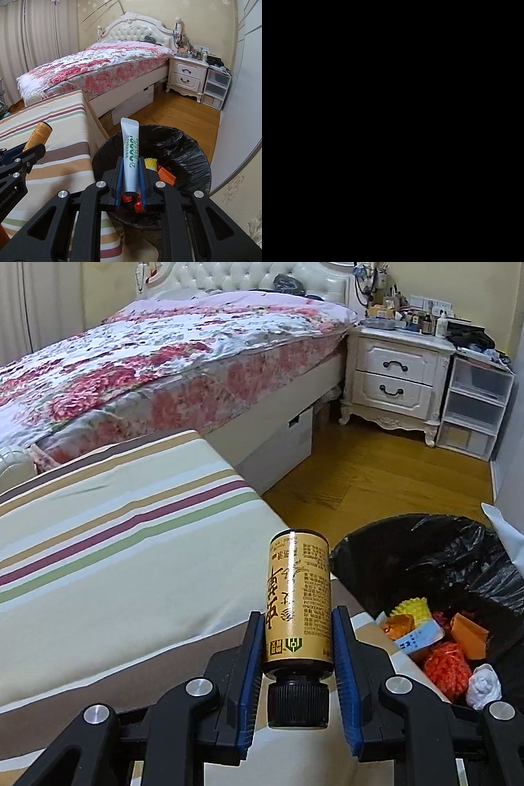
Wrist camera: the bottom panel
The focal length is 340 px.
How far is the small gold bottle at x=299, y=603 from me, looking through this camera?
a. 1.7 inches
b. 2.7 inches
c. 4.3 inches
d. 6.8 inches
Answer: c
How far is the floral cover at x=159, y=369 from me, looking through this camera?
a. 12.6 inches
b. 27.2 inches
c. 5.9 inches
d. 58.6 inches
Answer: b
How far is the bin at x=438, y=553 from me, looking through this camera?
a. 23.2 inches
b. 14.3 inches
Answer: b
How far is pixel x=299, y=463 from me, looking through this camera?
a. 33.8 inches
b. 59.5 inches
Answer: b
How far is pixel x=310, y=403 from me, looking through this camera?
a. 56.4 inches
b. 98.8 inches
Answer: a
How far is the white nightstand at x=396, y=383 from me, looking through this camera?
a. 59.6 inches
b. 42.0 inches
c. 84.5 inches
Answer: a
